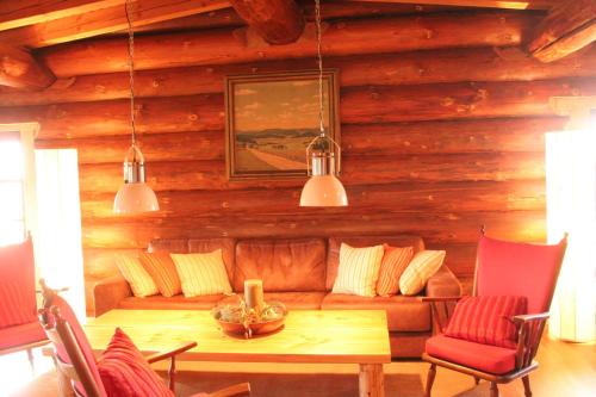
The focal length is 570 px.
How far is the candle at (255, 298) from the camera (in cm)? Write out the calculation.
Endpoints: (253, 278), (256, 313)
Real span ≈ 21.1 cm
Span in the image = √((256 - 253)² + (313 - 278)²) = 35 px
Depth = focal length · real span / span in the image = 570 · 21.1 / 35 = 343.6 cm
